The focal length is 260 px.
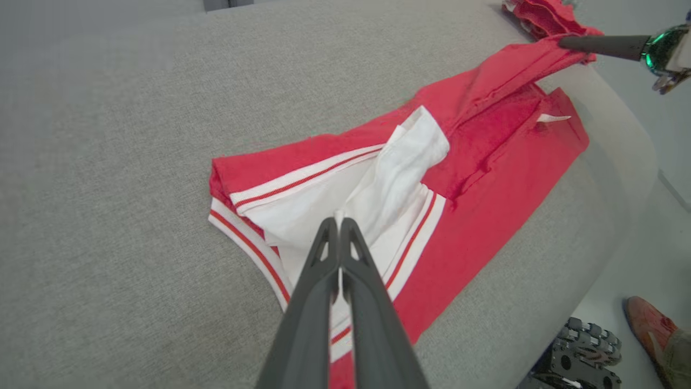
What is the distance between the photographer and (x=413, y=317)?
195mm

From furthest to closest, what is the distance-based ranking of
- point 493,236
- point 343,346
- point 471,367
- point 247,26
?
point 247,26 > point 493,236 > point 471,367 > point 343,346

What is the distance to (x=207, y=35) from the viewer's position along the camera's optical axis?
267 mm

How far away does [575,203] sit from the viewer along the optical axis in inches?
12.19

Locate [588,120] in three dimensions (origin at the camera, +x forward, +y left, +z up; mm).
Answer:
(387, -365, 132)

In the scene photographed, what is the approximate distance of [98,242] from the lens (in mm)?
166

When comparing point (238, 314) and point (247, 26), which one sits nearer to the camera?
point (238, 314)

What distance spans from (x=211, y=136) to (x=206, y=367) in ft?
0.552

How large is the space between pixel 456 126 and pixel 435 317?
0.188 meters

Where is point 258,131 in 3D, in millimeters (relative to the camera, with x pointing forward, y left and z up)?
(225, 77, 65)

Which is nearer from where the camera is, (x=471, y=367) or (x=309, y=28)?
(x=471, y=367)

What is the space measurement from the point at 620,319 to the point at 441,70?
71.4 centimetres

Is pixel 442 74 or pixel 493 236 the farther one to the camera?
pixel 442 74

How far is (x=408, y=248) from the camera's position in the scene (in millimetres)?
210

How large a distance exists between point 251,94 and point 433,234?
0.205m

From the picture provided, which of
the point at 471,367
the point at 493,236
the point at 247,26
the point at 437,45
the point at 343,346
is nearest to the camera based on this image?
the point at 343,346

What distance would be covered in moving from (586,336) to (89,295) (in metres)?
0.599

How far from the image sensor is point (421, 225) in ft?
0.716

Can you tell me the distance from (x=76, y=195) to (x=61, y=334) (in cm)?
9.1

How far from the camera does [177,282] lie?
0.168m

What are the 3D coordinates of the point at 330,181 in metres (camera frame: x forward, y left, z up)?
(0.210, 0.014, 0.020)

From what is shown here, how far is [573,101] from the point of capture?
0.394 m

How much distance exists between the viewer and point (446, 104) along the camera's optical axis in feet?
0.920
